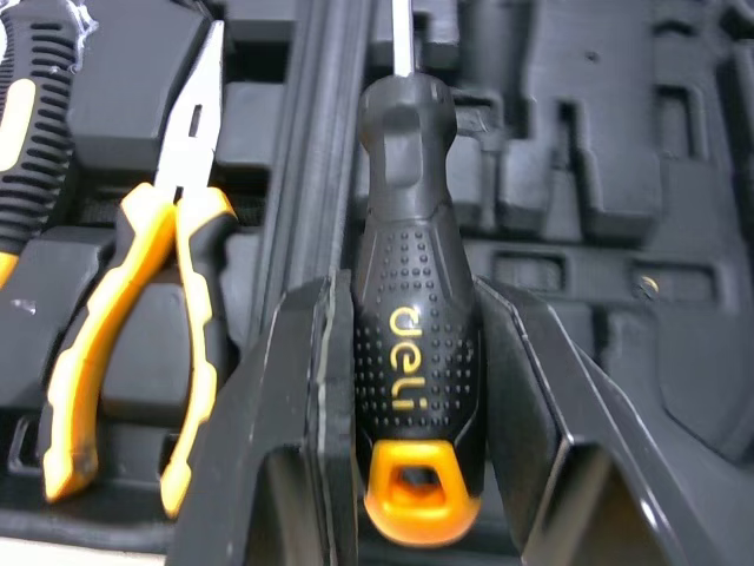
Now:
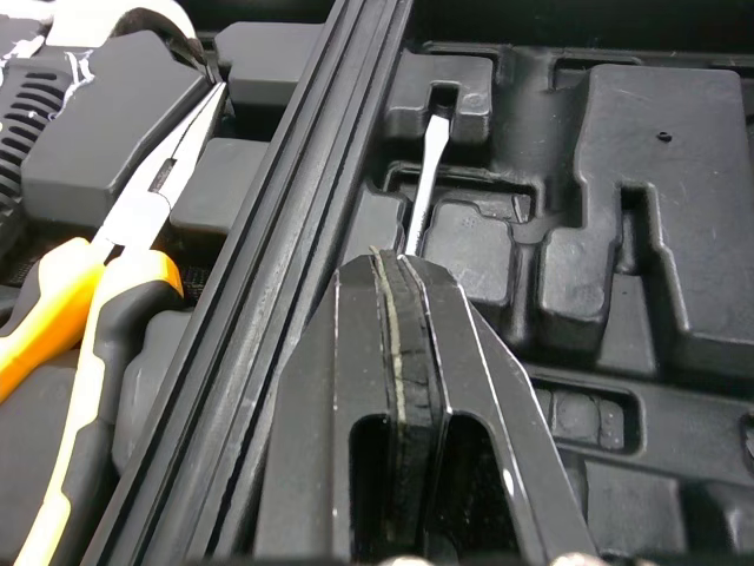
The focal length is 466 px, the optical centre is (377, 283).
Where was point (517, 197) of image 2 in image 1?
[482, 109]
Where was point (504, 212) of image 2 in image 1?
[473, 124]
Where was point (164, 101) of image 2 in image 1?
[176, 48]
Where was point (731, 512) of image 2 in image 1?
[619, 322]
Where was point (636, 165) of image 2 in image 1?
[570, 82]
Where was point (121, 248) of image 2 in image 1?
[181, 188]
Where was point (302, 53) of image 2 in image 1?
out of view
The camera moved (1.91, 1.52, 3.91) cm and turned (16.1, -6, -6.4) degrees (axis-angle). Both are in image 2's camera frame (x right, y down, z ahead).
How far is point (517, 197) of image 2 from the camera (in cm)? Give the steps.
Same point in image 1: (482, 109)
Lens distortion: small
Without the rotation = (482, 109) rotated by (-16.1, 6, 6.4) degrees = (538, 259)
Parallax in y = 259 - 197 = 62 px
Pixels from centre = 259 - 283 = -24 px
Depth = (focal length · move down - pixels from centre · move ahead) / parallax = (466 · 1.52 - (-24) · 3.91) / 62 = (708.32 - (-93.84)) / 62 = 802.16 / 62 = 12.9 cm
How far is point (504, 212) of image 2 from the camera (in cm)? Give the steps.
Same point in image 1: (473, 124)
Lens distortion: small
Without the rotation = (473, 124) rotated by (-16.1, 6, 6.4) degrees = (529, 272)
Parallax in y = 272 - 212 = 60 px
Pixels from centre = 272 - 283 = -11 px
Depth = (focal length · move down - pixels from centre · move ahead) / parallax = (466 · 1.52 - (-11) · 3.91) / 60 = (708.32 - (-43.01)) / 60 = 751.33 / 60 = 12.5 cm
